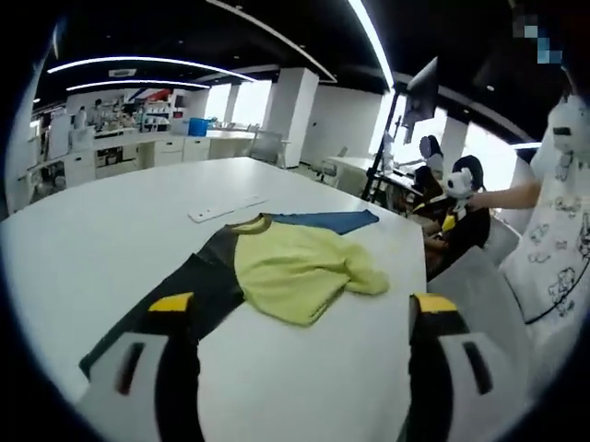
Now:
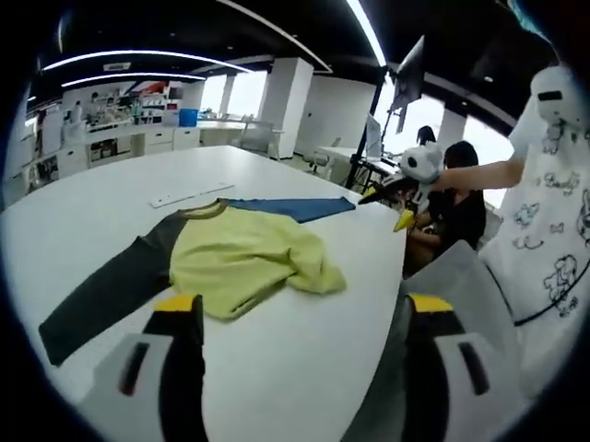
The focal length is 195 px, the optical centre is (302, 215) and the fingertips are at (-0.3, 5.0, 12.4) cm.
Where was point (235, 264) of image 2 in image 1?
[301, 276]
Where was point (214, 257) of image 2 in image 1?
[276, 270]
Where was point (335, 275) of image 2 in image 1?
[381, 278]
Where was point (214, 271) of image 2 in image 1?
[283, 283]
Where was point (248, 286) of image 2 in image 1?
[319, 294]
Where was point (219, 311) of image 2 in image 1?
[299, 317]
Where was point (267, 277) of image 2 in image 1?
[332, 285]
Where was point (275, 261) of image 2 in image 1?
[334, 271]
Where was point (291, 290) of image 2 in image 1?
[349, 294]
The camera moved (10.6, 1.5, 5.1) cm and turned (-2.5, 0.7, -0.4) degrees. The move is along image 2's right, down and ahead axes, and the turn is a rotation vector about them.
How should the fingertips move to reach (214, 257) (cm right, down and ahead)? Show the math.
In image 1: (276, 270)
Lens distortion: too large to triangulate
Estimated depth ~ 31.9 cm
Right of the camera ~ -15.8 cm
Down from the camera ~ 7.4 cm
From the fingertips = (right, down, depth) - fingertips = (-15.8, 7.4, 31.9) - (-0.3, 5.0, 12.4) = (-15.5, 2.4, 19.5) cm
Between the fingers? no
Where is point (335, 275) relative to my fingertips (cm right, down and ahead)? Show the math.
In image 1: (381, 278)
Lens distortion: too large to triangulate
Estimated depth ~ 33.0 cm
Right of the camera ~ 5.8 cm
Down from the camera ~ 10.6 cm
From the fingertips = (right, down, depth) - fingertips = (5.8, 10.6, 33.0) - (-0.3, 5.0, 12.4) = (6.1, 5.6, 20.6) cm
Between the fingers? no
